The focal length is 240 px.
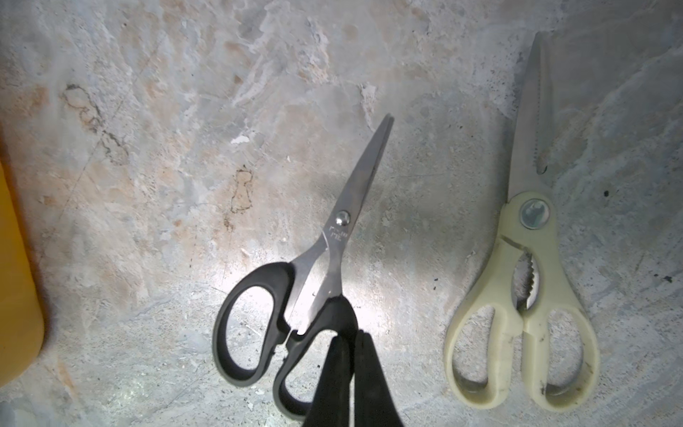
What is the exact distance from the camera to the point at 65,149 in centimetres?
15.4

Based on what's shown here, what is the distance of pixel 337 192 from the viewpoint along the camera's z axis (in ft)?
0.480

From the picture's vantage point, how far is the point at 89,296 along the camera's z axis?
0.545 feet

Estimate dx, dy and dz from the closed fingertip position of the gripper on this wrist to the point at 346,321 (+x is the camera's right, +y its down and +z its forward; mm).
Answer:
(0, -12, -5)

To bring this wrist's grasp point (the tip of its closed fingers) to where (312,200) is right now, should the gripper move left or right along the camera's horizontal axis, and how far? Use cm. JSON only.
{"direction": "left", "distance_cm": 2.0}

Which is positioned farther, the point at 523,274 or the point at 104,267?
the point at 104,267

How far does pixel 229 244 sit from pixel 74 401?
0.168 meters

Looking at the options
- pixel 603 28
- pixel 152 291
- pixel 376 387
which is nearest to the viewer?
pixel 376 387

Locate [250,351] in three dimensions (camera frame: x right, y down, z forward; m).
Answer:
(-0.063, 0.088, 0.162)

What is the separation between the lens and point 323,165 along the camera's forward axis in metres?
0.146

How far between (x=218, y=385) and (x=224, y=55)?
201 mm

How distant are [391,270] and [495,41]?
5.29 inches

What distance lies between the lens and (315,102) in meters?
0.142

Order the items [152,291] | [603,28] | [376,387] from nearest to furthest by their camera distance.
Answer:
1. [376,387]
2. [603,28]
3. [152,291]

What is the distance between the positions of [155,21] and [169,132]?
5.9 cm

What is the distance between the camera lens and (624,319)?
0.142m

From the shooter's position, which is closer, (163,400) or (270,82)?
(270,82)

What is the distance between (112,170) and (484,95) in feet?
0.763

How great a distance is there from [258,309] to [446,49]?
18.6cm

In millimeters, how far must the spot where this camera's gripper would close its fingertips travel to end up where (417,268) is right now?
70

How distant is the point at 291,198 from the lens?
14.9cm

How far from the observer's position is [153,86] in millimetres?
146

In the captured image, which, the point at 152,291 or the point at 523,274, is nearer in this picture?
the point at 523,274

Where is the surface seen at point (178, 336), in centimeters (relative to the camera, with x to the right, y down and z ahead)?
(-11.5, 8.0, 16.5)

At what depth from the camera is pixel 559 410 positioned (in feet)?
0.458

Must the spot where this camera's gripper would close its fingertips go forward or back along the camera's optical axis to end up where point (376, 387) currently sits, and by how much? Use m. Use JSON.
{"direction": "back", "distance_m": 0.028}

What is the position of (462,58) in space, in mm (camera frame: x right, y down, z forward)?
(67, -80, 135)
